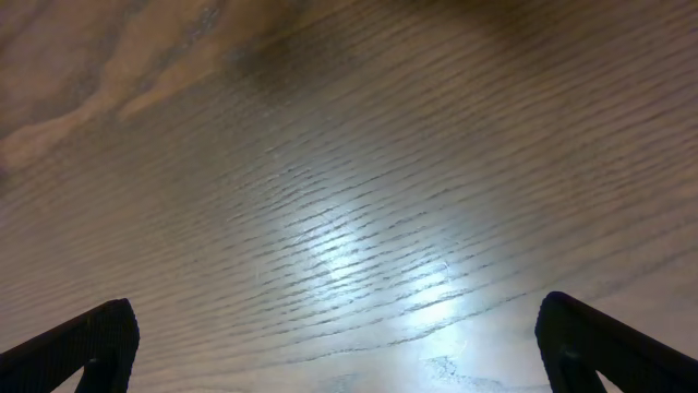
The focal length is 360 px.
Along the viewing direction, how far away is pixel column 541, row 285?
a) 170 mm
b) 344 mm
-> a
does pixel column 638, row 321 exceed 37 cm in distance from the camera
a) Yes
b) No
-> b
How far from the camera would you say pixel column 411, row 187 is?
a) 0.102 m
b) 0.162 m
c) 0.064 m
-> b
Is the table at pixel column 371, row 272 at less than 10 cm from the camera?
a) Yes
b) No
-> b
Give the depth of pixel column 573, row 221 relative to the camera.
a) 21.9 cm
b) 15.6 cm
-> b
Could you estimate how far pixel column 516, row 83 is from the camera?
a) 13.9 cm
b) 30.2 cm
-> a
